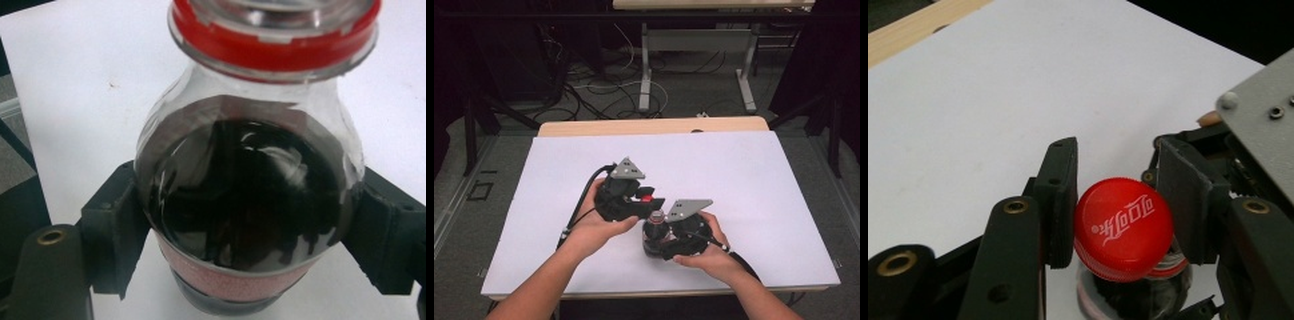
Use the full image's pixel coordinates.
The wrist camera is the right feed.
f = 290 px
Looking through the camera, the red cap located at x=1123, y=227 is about 8.9 centimetres away.
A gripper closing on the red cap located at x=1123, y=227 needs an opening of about 3.1 centimetres.
